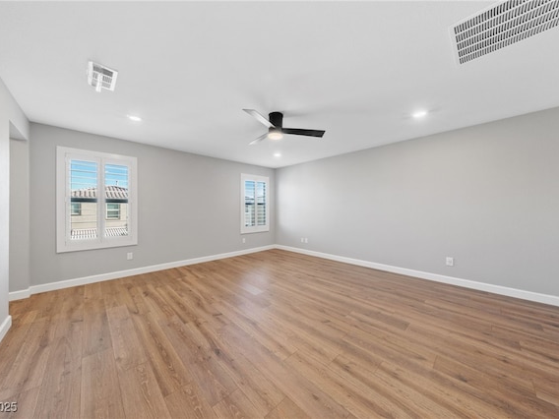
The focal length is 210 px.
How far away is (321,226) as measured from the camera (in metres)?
5.36

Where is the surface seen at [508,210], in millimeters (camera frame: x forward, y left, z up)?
(3056, -3283, -24)

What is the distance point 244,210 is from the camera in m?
5.79

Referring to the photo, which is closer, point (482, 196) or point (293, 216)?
point (482, 196)

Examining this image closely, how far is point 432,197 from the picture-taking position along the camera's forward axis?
146 inches

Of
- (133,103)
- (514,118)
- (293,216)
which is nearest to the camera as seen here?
(133,103)

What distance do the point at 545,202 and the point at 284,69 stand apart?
3.78 meters

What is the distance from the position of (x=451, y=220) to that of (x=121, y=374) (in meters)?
4.62

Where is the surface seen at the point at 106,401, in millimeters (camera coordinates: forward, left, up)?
(1338, 1123, -1250)

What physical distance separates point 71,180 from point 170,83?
8.76 ft

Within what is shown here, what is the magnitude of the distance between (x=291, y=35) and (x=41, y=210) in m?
4.19

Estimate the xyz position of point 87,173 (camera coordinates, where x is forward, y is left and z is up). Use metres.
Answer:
(3.46, 3.23, 0.60)

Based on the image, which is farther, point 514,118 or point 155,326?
point 514,118

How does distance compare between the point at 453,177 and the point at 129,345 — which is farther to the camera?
the point at 453,177

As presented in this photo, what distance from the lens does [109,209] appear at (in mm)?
3652

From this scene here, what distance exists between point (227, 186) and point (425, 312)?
15.1ft

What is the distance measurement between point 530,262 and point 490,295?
669mm

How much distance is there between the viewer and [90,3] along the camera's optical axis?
4.20 feet

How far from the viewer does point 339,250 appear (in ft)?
16.4

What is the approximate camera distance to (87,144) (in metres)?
3.46

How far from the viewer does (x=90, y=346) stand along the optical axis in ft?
6.16

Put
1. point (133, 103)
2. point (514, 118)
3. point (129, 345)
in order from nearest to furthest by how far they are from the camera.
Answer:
point (129, 345) → point (133, 103) → point (514, 118)

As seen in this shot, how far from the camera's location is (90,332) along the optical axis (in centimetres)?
209
